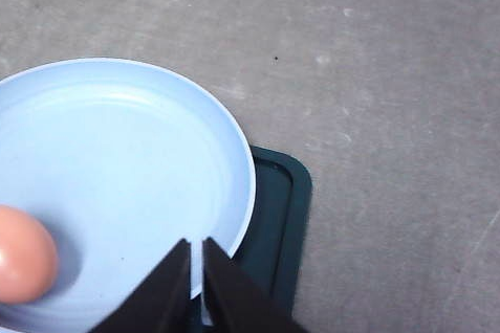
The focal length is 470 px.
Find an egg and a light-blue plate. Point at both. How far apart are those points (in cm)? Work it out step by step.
Egg: at (5, 253), depth ≈ 23.0 cm
Light-blue plate: at (124, 141), depth ≈ 32.3 cm
Offset in the image plane ≈ 6.9 cm
Depth offset = 32.3 − 23.0 = 9.3 cm
Total distance = √(offset in the image plane² + depth offset²) = √(6.9² + 9.3²) = 11.6 cm
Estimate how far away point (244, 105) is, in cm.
36.9
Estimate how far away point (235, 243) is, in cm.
25.2
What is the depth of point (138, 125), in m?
0.33
